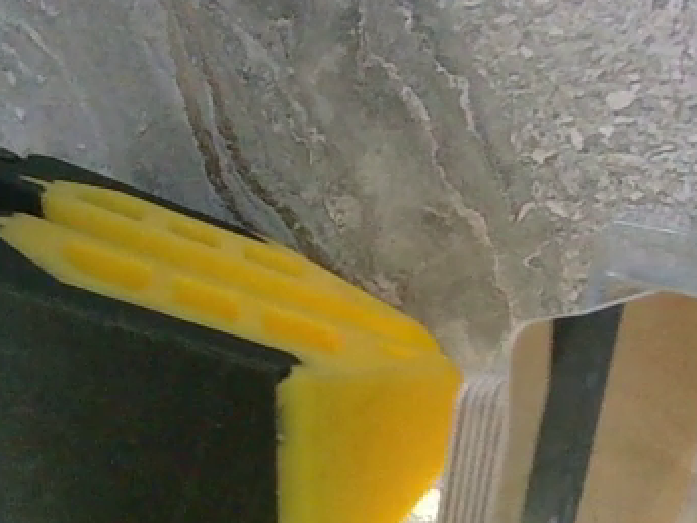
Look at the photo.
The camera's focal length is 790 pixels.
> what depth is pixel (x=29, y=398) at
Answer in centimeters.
Around 7.6 cm.
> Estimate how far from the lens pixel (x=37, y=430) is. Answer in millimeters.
Around 77 mm.
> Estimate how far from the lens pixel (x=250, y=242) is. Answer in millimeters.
Around 129 mm.
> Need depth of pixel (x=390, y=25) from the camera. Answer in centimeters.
Around 12.9 cm.
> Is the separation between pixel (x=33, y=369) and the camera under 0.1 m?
Yes.
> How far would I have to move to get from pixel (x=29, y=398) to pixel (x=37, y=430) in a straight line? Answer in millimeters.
Around 3 mm.
